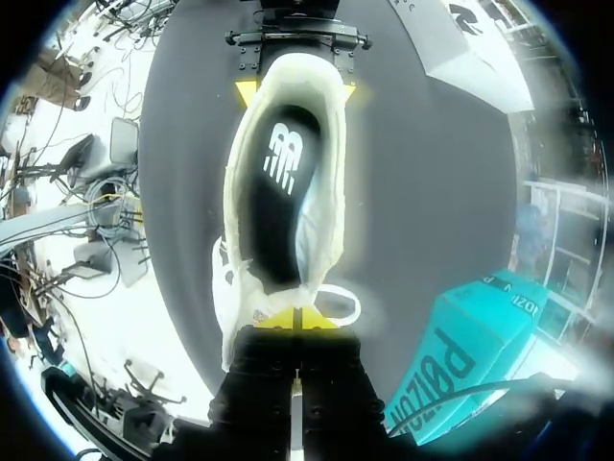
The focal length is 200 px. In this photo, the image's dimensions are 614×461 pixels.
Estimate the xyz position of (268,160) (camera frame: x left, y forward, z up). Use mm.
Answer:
(28, 165, 62)

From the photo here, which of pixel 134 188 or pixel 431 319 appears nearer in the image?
pixel 431 319

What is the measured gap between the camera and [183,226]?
20.1cm

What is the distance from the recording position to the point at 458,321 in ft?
0.675

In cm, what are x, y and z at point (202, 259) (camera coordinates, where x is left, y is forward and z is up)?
(11.2, 21.2, -3.1)

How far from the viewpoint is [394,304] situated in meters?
0.255

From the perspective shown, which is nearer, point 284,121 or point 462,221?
point 284,121

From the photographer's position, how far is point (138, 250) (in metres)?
0.749

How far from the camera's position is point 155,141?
6.93 inches

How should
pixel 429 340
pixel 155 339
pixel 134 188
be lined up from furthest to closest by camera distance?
pixel 155 339 → pixel 134 188 → pixel 429 340

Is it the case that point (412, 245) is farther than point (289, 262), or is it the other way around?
point (412, 245)

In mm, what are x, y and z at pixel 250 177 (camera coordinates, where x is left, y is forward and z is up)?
(44, 169, 49)

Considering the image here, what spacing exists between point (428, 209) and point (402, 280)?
0.337ft

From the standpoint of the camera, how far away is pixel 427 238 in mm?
239

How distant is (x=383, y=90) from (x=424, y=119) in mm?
69

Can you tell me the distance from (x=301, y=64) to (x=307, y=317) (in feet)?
0.446

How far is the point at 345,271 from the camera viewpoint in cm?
23.3

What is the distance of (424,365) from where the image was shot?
25.6cm

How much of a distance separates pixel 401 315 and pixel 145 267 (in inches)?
43.23

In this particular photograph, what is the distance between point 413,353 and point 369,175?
1.096 ft

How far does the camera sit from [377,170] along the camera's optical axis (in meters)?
0.212

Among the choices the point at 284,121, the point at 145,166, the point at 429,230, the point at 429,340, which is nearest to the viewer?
the point at 284,121

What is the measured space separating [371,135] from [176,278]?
0.288 metres
